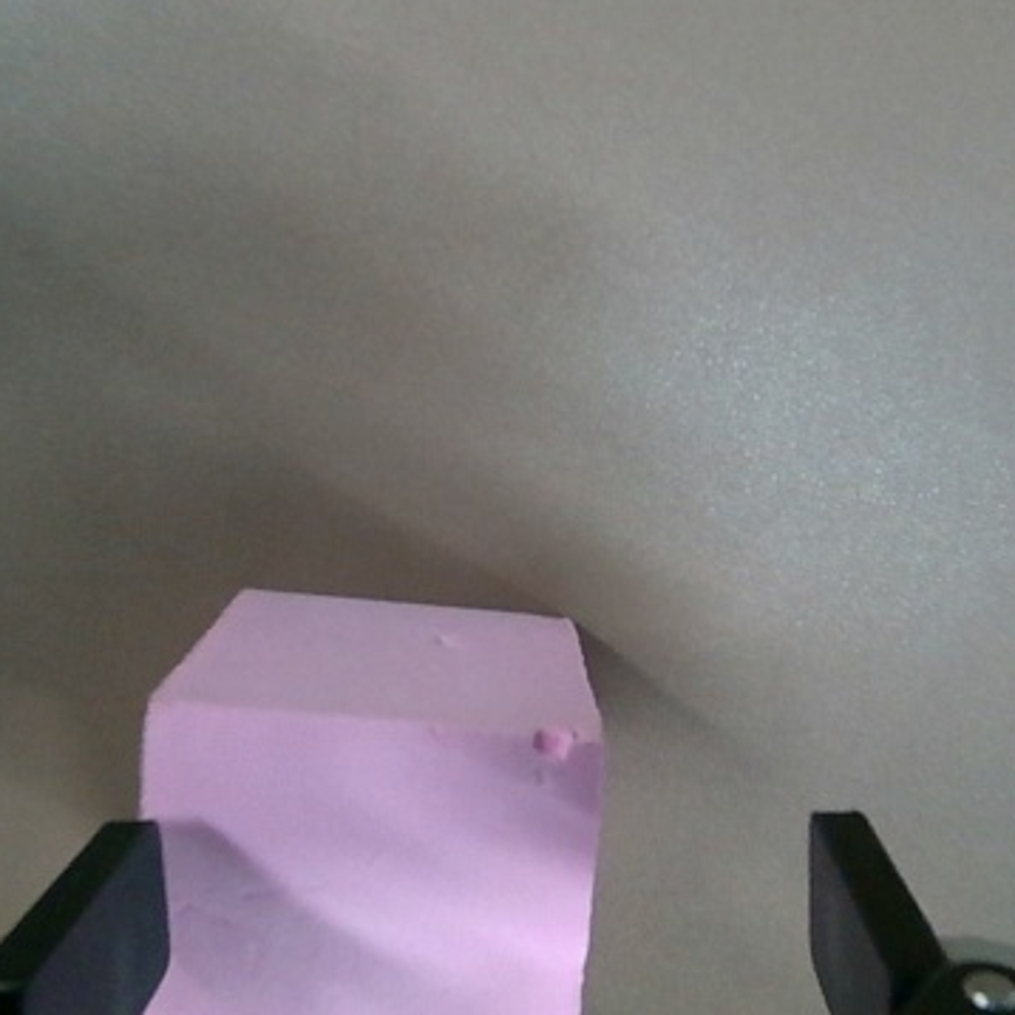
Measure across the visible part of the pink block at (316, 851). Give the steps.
Real size ≈ 5.9 cm
Edge pixels: (166, 847), (594, 861)
Size in the image = √((594 - 166)² + (861 - 847)²) = 428 px
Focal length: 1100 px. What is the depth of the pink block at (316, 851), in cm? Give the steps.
Distance from the camera = focal length × real size / size in the image = 1100 × 5.9 / 428 = 15.2 cm
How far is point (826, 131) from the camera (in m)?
0.198
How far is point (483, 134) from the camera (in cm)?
19.6
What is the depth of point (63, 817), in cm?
20.7
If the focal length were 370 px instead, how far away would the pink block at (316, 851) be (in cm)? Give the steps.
Distance from the camera = focal length × real size / size in the image = 370 × 5.9 / 428 = 5.1 cm
